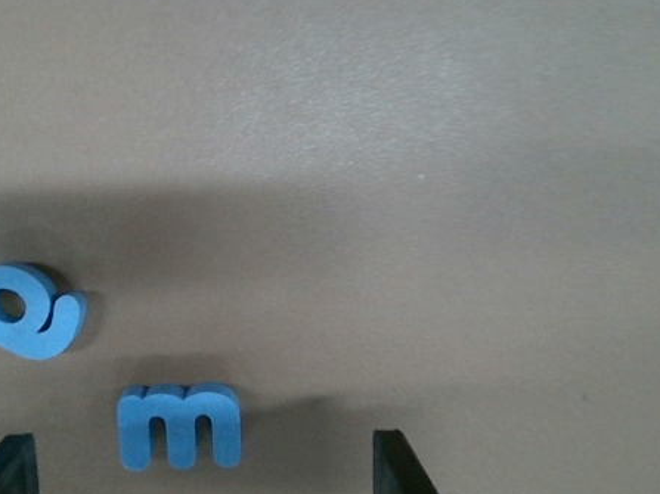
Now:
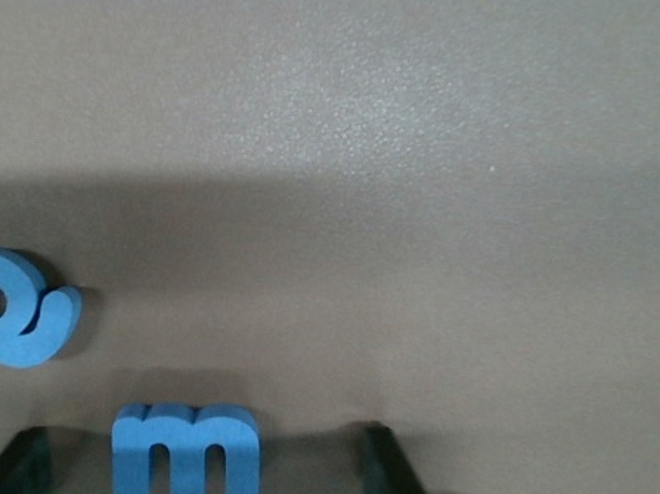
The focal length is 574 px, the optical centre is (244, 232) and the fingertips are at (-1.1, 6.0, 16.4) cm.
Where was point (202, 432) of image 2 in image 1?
[191, 406]
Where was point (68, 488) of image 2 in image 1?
[83, 455]
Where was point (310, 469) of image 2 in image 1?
[286, 432]
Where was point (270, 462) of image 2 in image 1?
[250, 428]
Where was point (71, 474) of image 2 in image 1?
[85, 443]
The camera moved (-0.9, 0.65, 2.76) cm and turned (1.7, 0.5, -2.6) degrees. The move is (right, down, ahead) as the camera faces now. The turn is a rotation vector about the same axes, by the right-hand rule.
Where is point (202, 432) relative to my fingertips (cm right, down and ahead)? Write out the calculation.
Match in image 1: (191, 406)
Lens distortion: small
Without the rotation = (191, 406) rotated by (-1.7, -0.5, 2.6) degrees = (177, 422)
Shift in x = 177 - 202 = -25 px
Pixels from centre = 177 - 244 = -67 px
Depth = (focal length × move right - pixels from centre × move ahead) / shift = (574 × (-0.9) - (-67) × 2.76) / (-25) = (-516.6 - (-184.92)) / (-25) = -331.68 / (-25) = 13.3 cm
Right of the camera = (x - centre x) × depth / focal length = (202 - 244) × 13.3 / 574 = -1.0 cm
Down from the camera = (y - centre y) × depth / focal length = (432 - 232) × 13.3 / 574 = 4.6 cm
From the fingertips = (right, down, depth) - fingertips = (-1.0, 4.6, 13.3) - (-1.1, 6.0, 16.4) = (0.1, -1.4, -3.1) cm
If I closed now, would that point be between the fingertips? maybe
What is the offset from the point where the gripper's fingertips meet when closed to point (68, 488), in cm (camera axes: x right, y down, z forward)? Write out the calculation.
Match in image 1: (83, 455)
Lens distortion: small, but the parallax is too slight for a reliable depth
Estimated depth ≈ 14.6 cm
Right of the camera = (x - centre x) × depth / focal length = (68 - 244) × 14.6 / 574 = -4.5 cm
Down from the camera = (y - centre y) × depth / focal length = (488 - 232) × 14.6 / 574 = 6.5 cm
From the fingertips = (right, down, depth) - fingertips = (-4.5, 6.5, 14.6) - (-1.1, 6.0, 16.4) = (-3.4, 0.5, -1.8) cm
If I closed now, would that point be between the fingertips? maybe
